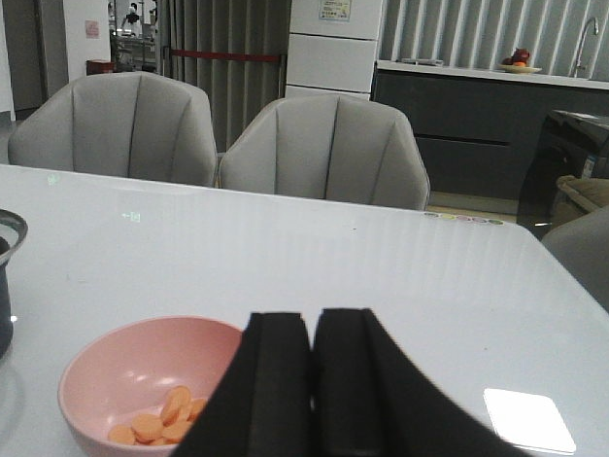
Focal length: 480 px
**Question:** How far would I have to move to get from the spot at column 259, row 376 to the spot at column 163, row 97 in a straight line? Use meters.
**Answer:** About 1.198 meters.

**Question:** How far would I have to move to get from the spot at column 440, row 311 to the spot at column 352, row 319 in a straight line? Use meters.
**Answer:** About 0.470 meters.

**Question:** How far would I have to move to get from the spot at column 258, row 431 to the spot at column 476, row 320 in a straight line? Use meters.
**Answer:** About 0.514 meters.

**Question:** In this image, is the spot at column 258, row 431 over 0.05 meters away from the camera? Write 1 for yes and 0 for no.
**Answer:** 1

**Question:** If I'm looking through this camera, how far away is the spot at column 152, row 146? Use meters.
**Answer:** Its depth is about 1.190 meters.

